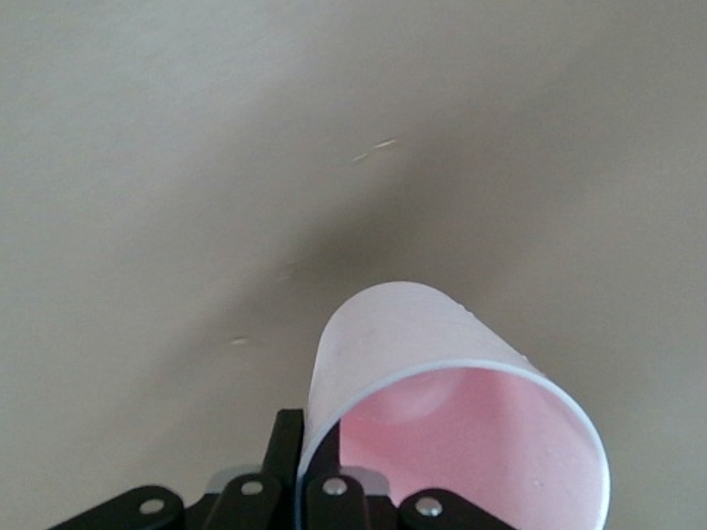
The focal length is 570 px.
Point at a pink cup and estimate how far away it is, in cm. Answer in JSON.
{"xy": [441, 407], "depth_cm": 21.0}
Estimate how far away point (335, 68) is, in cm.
27.7
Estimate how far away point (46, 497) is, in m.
0.316
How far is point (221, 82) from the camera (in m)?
0.273
